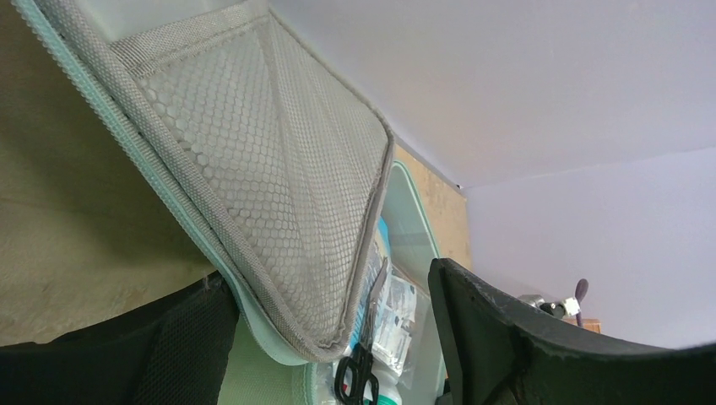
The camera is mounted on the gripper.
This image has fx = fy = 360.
**Question:** Along the tool's pointing axis, how far past the tip is the scissors @ (356, 363)?
**Answer:** Approx. 20 mm.

